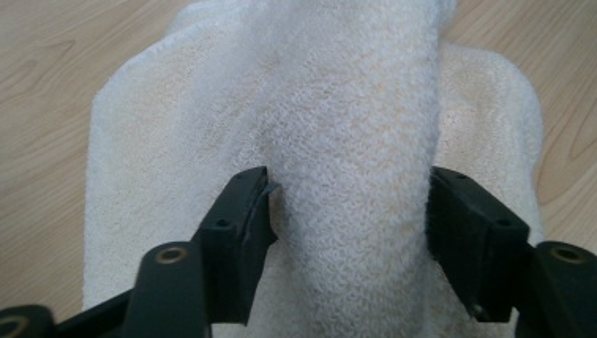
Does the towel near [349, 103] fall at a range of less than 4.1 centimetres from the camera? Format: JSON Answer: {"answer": false}
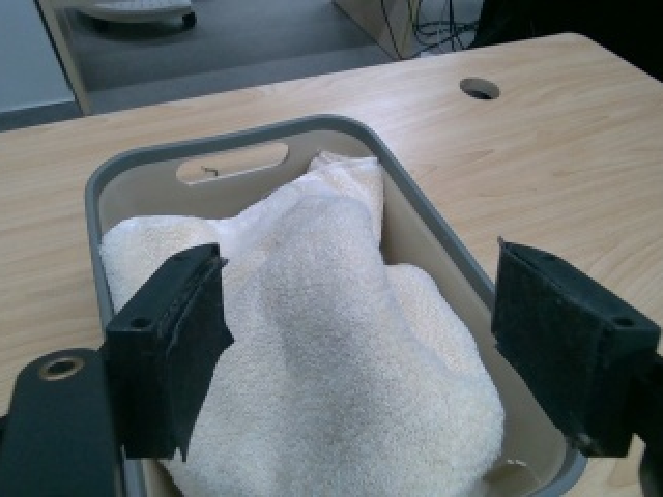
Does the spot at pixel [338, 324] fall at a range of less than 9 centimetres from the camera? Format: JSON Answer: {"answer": false}
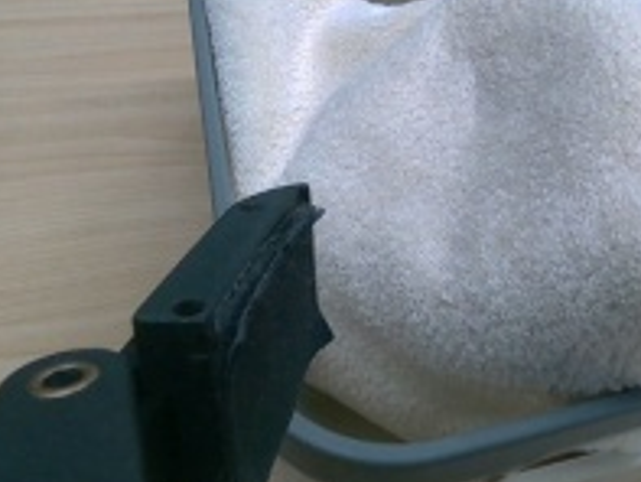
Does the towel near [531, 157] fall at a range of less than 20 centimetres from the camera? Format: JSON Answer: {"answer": true}
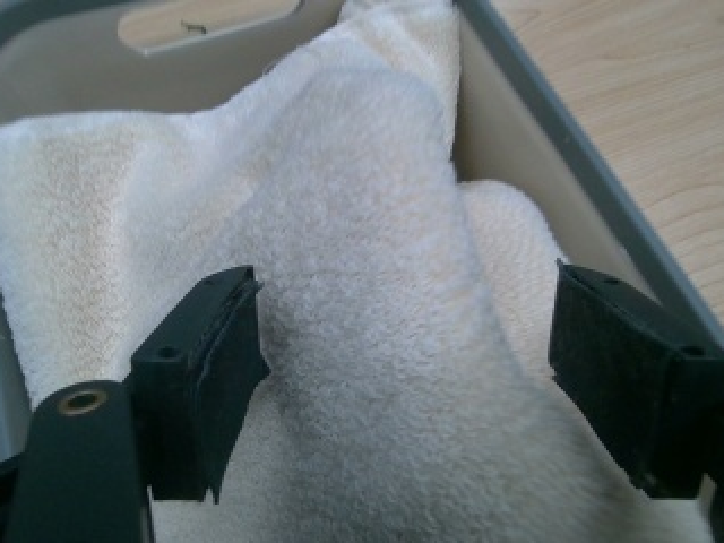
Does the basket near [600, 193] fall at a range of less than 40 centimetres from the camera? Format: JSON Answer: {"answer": true}
